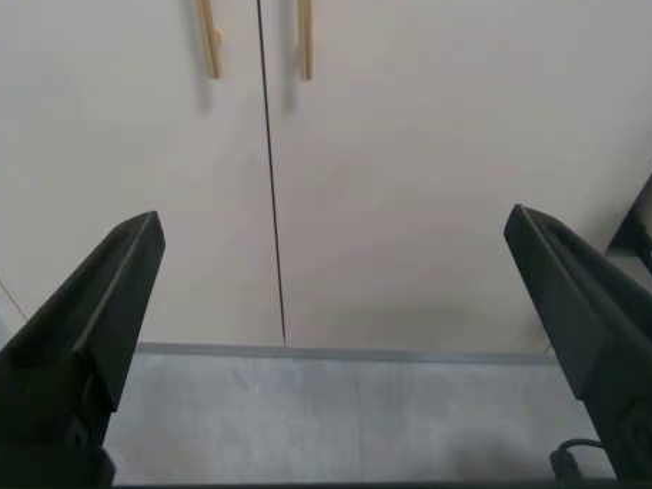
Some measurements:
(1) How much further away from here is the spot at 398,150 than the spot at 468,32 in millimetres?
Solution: about 75 mm
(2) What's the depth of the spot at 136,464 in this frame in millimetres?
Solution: about 659 mm
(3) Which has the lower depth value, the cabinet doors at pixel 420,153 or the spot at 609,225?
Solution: the cabinet doors at pixel 420,153
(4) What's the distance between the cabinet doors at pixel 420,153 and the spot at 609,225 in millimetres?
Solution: about 250 mm
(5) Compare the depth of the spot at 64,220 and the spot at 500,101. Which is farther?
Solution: the spot at 64,220
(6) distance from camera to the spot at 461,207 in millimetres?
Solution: about 507 mm
